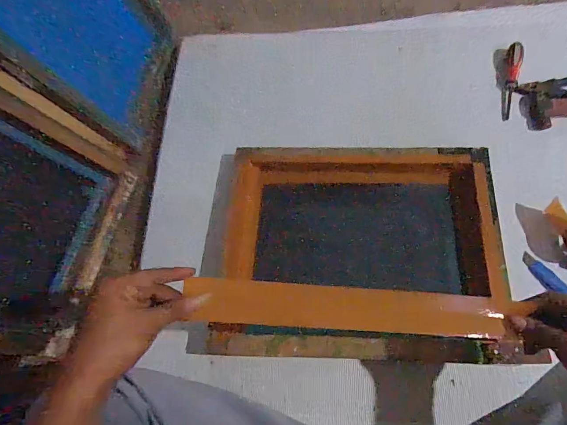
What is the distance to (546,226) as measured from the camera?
54.7cm

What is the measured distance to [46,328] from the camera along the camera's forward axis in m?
0.26

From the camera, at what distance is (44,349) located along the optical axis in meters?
0.26

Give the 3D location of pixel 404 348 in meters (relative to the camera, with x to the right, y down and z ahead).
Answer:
(0.188, 0.209, 0.526)

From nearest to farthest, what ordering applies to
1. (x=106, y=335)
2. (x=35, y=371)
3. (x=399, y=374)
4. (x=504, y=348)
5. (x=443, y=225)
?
1. (x=35, y=371)
2. (x=106, y=335)
3. (x=504, y=348)
4. (x=399, y=374)
5. (x=443, y=225)

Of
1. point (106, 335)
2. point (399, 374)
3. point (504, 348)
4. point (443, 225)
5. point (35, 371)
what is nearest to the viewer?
point (35, 371)

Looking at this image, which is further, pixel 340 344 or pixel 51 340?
pixel 340 344

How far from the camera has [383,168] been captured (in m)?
0.64

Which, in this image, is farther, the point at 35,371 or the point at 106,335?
the point at 106,335

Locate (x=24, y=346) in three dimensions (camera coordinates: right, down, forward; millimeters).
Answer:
(-164, 86, 245)

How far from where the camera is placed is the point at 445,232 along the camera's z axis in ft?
1.86

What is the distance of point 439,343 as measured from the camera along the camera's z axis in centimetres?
51.5

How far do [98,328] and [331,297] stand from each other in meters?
0.35

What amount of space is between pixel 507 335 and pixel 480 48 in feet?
1.84

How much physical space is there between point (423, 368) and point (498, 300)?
0.495 feet

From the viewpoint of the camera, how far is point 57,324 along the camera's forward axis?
27.2cm

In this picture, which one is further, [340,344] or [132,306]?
[340,344]

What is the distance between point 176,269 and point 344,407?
32.5cm

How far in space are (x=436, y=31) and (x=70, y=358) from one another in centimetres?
81.9

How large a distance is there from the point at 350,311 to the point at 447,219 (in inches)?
8.86

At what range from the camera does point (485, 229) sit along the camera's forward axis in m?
0.53

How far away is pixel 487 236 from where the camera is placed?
20.81 inches

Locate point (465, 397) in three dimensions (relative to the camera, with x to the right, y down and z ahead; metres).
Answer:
(0.265, 0.268, 0.486)
